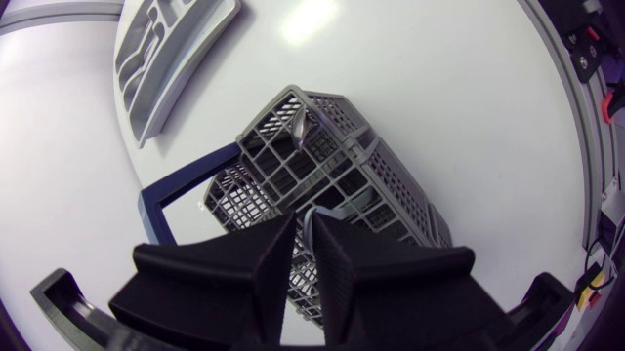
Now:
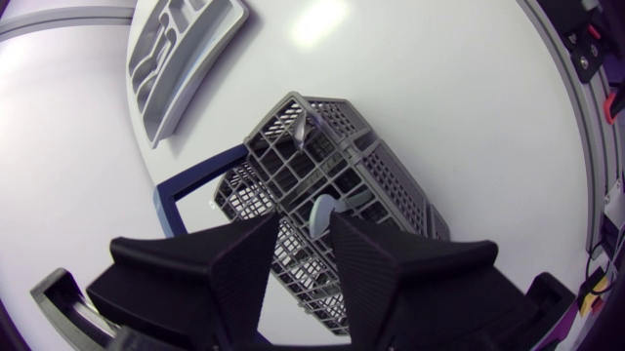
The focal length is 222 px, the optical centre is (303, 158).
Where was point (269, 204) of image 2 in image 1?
[262, 206]
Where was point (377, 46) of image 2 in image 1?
[375, 40]
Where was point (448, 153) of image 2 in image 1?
[448, 151]
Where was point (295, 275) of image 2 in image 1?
[292, 281]
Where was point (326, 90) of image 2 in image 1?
[321, 85]
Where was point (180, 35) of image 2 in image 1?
[168, 30]
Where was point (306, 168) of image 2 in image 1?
[302, 167]
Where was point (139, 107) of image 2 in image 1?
[125, 105]
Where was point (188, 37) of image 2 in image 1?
[177, 32]
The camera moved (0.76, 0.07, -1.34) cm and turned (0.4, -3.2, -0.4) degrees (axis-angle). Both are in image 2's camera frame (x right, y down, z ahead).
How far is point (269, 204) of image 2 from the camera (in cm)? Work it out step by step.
Match in image 1: (262, 206)
Lens distortion: small
With the camera's turn undone = (262, 206) rotated by (-0.4, 3.2, 0.4) degrees = (274, 207)
Shift in x = 274 − 269 = 5 px, too small to triangulate
Depth by eye ≈ 18.7 cm
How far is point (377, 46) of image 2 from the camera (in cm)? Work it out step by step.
Match in image 1: (375, 40)
Lens distortion: too large to triangulate
Depth by eye ≈ 21.6 cm
